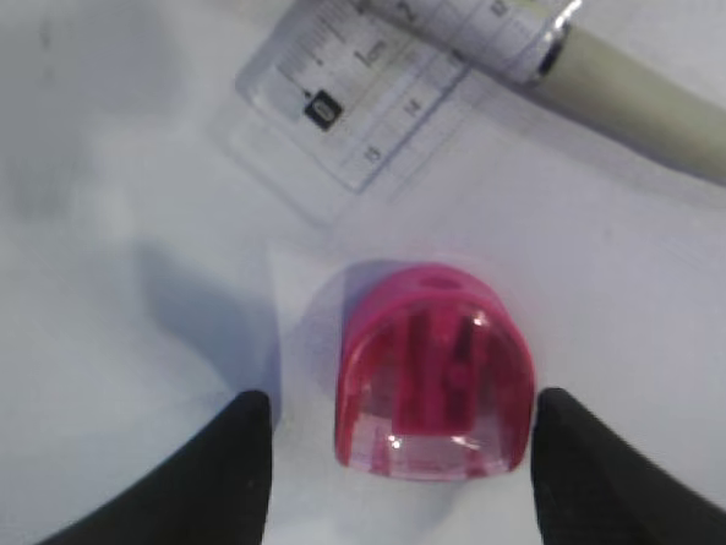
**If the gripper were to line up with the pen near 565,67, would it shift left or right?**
Easy: right.

